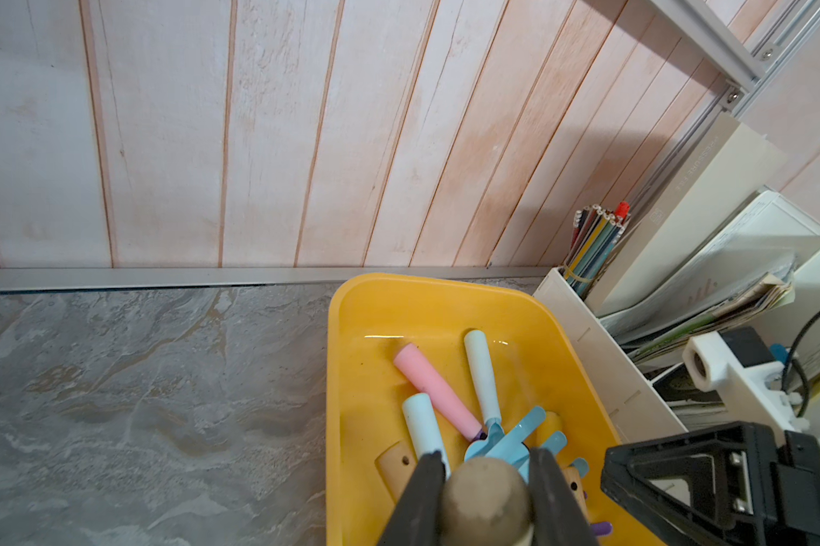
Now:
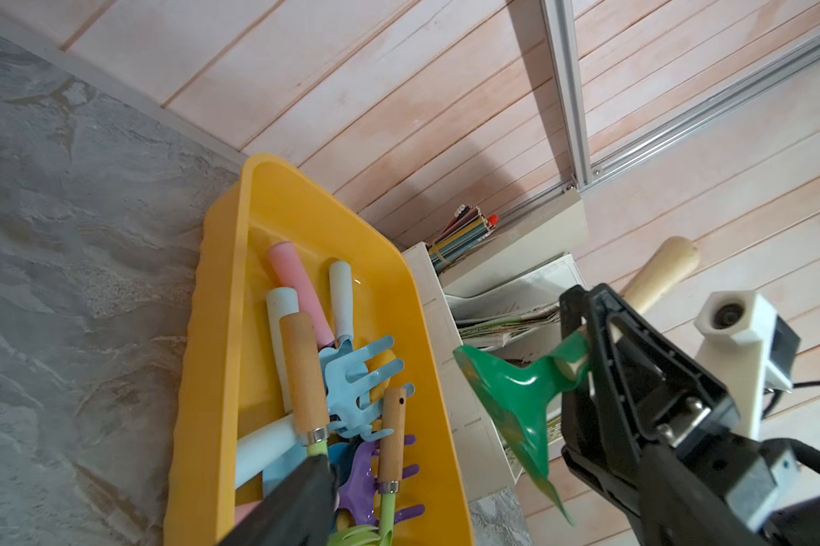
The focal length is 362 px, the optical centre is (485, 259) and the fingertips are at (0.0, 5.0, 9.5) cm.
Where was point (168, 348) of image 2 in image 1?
[323, 503]
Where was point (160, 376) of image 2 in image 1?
[320, 537]
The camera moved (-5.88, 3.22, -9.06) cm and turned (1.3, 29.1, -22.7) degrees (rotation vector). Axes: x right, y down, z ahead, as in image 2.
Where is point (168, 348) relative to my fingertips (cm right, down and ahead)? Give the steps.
Same point in image 1: (323, 503)
Lens distortion: small
Corrected for the turn = (323, 503) rotated by (-1.3, -29.1, 22.7) degrees = (-183, 493)
Parallax in x = -183 − 168 = -351 px
Pixels from centre = -183 − 485 = -668 px
Depth = (focal length × move right − pixels from centre × move ahead) ÷ parallax = (362 × (-5.88) − (-668) × (-9.06)) ÷ (-351) = (-2128.56 − 6052.08) ÷ (-351) = -8180.64 ÷ (-351) = 23.3 cm
Right of the camera ≈ -20.4 cm
Down from the camera ≈ 5.3 cm
From the fingertips = (right, down, depth) − fingertips = (-20.4, 5.3, 23.3) − (0.0, 5.0, 9.5) = (-20.4, 0.3, 13.8) cm
Is that point where the fingertips would close? no
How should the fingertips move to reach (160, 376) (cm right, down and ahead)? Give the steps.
Same point in image 1: (320, 537)
Lens distortion: small
Corrected for the turn = (320, 537) rotated by (-1.3, -29.1, 22.7) degrees = (-227, 553)
Parallax in x = -227 − 160 = -387 px
Pixels from centre = -227 − 485 = -712 px
Depth = (focal length × move right − pixels from centre × move ahead) ÷ parallax = (362 × (-5.88) − (-712) × (-9.06)) ÷ (-387) = (-2128.56 − 6450.72) ÷ (-387) = -8579.28 ÷ (-387) = 22.2 cm
Right of the camera ≈ -20.0 cm
Down from the camera ≈ 6.7 cm
From the fingertips = (right, down, depth) − fingertips = (-20.0, 6.7, 22.2) − (0.0, 5.0, 9.5) = (-20.0, 1.7, 12.7) cm
Is that point where the fingertips would close? no
